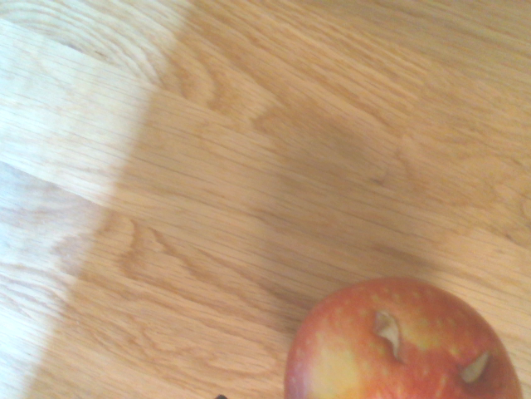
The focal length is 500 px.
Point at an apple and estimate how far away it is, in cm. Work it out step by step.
Position in the image: (403, 345)
Opposite edges: (294, 338), (498, 338)
Size in pixels = 498 - 294 = 204 px
Real size ~ 6.0 cm
Depth = focal length * real size / size in pixels = 500 * 6.0 / 204 = 14.7 cm
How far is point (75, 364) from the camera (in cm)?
20.0
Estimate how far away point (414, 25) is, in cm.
19.7
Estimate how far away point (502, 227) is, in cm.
19.8
